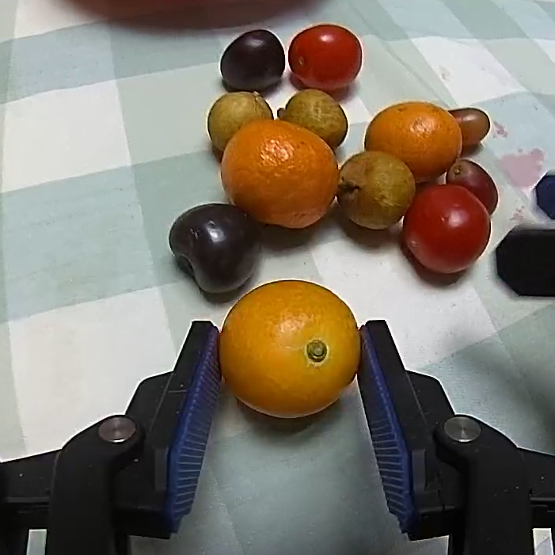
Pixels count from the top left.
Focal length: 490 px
In this picture, how far from the camera is the large orange at pixel <291, 339>? (Unit: meters)
=> 0.107 meters
More than 0.05 meters wide: is that true of the large orange at pixel <291, 339>? True or false?
=> false
